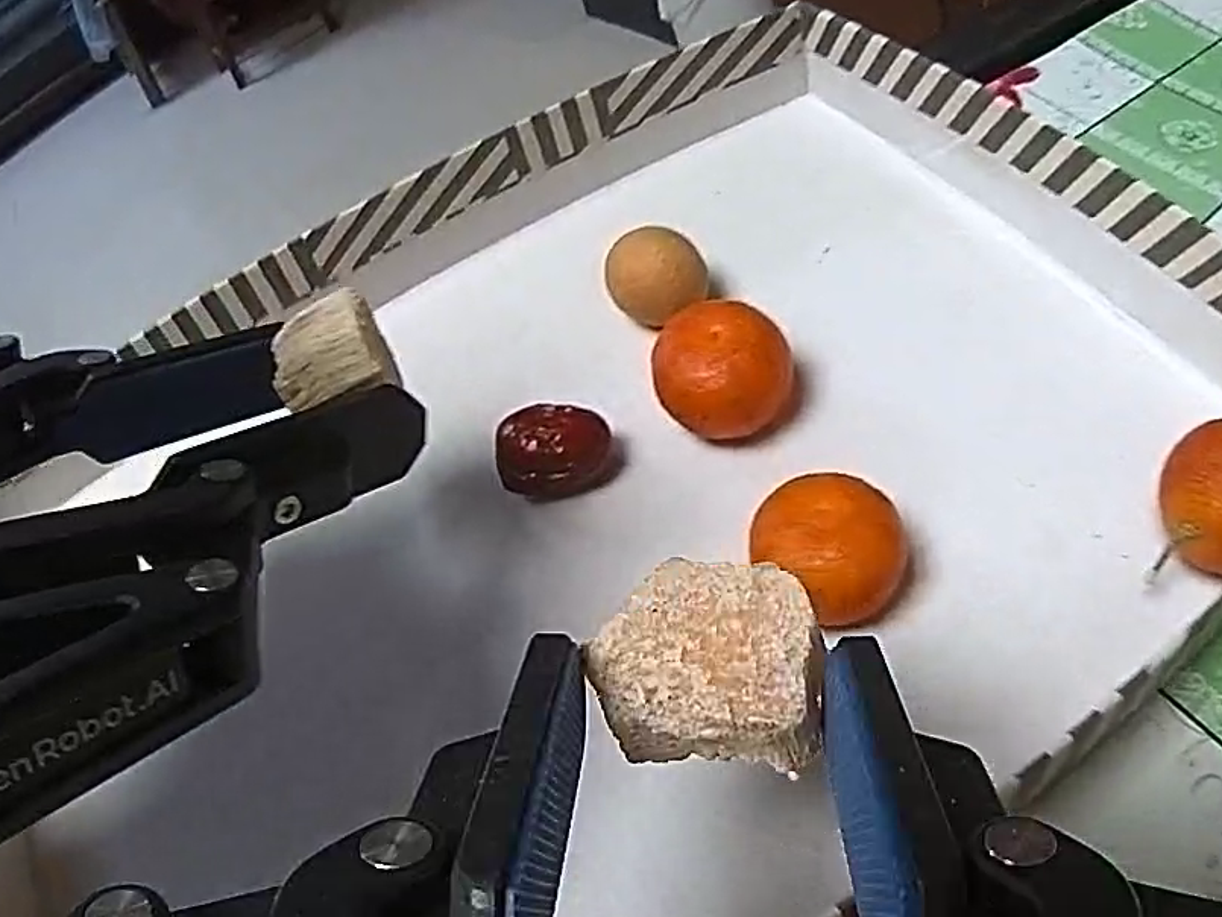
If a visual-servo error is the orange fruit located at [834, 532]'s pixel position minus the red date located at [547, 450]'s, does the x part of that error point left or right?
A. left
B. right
B
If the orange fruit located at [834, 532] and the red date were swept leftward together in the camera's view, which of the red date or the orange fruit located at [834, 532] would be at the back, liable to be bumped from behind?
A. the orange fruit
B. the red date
A
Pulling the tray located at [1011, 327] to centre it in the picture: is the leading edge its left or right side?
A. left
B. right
A
